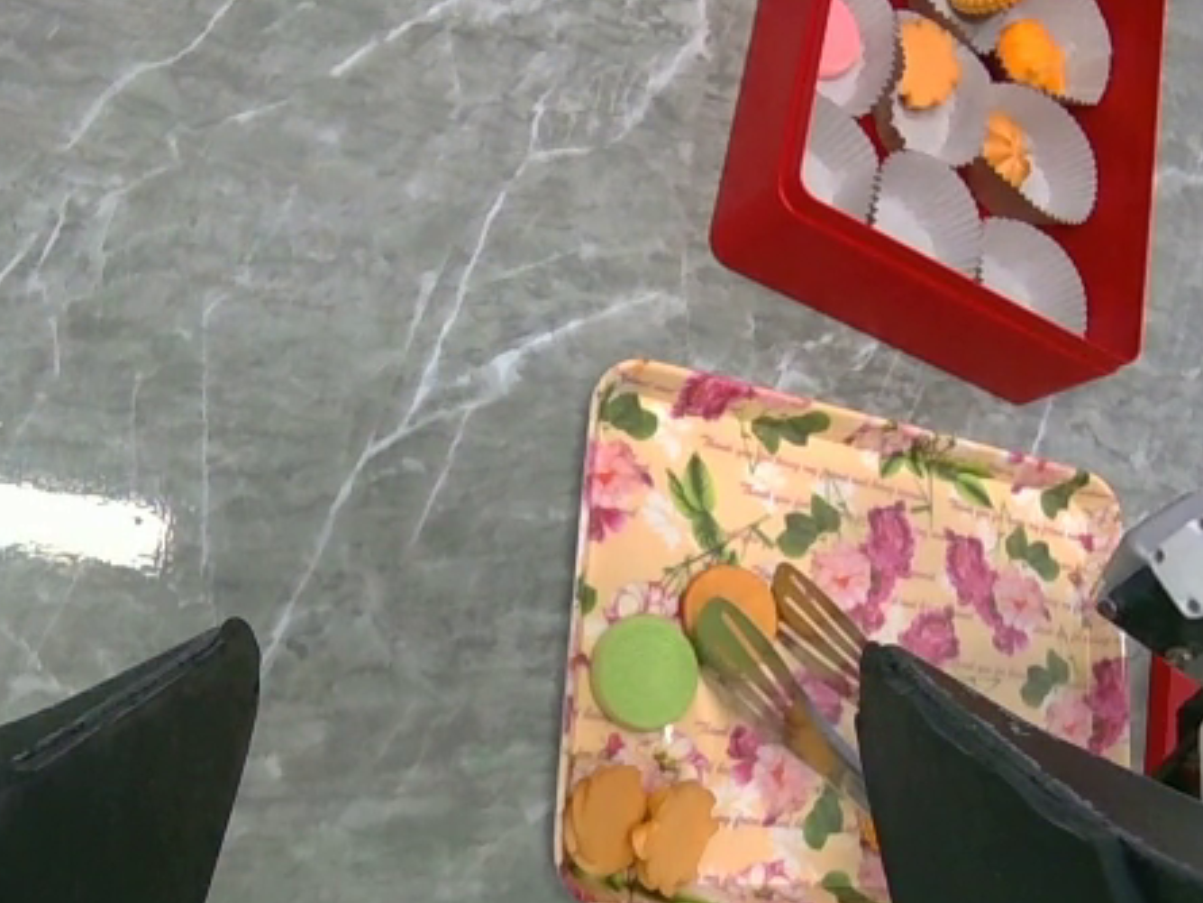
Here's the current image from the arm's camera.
Which way should the floral tray @ column 963, row 552 slide to get closer to the centre of the photo, left or right?
left

If the image were rotated by four quarter turns, would the floral tray @ column 963, row 552 sit on the left or right?
right

